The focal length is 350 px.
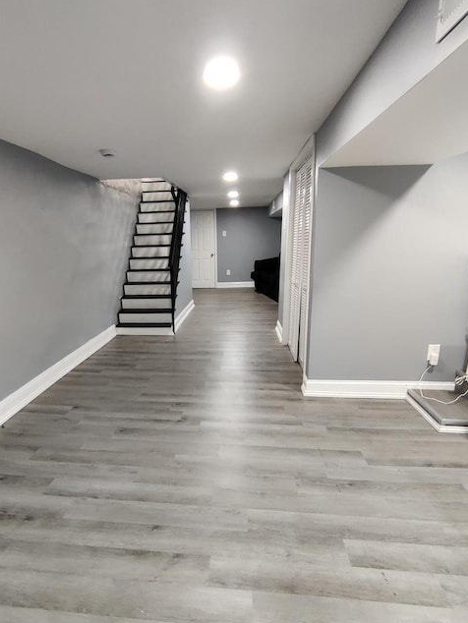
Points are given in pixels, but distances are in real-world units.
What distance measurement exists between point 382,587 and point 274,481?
2.39ft

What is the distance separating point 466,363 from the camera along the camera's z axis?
310 cm

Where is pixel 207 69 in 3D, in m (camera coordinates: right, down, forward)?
(-0.14, -1.12, 1.78)

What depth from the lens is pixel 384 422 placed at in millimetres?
2702

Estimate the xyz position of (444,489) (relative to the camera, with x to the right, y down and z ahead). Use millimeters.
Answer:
(1159, 998, 1948)

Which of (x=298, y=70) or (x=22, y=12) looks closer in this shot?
(x=22, y=12)

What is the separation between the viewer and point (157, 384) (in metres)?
3.36

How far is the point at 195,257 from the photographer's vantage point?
10.0 meters

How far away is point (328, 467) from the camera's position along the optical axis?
211 centimetres

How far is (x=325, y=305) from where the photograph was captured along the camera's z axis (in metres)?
3.09

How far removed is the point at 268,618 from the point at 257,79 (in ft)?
7.84

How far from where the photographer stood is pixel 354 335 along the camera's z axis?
3114mm

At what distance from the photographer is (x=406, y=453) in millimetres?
2291

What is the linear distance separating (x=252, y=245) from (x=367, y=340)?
7238mm

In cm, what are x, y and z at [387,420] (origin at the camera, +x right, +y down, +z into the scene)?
(117, 85, 274)

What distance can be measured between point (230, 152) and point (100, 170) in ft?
5.17

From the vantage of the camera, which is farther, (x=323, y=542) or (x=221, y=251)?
(x=221, y=251)

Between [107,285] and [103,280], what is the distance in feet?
0.53

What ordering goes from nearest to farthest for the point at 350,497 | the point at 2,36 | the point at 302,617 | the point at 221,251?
the point at 302,617 < the point at 2,36 < the point at 350,497 < the point at 221,251

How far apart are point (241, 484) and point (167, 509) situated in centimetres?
45

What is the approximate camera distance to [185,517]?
5.44 ft

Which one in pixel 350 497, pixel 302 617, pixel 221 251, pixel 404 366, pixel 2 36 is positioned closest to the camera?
pixel 302 617

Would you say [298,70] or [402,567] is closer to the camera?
[402,567]
